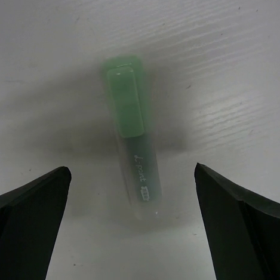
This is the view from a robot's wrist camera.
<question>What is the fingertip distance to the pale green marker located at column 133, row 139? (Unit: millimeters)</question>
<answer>20 mm</answer>
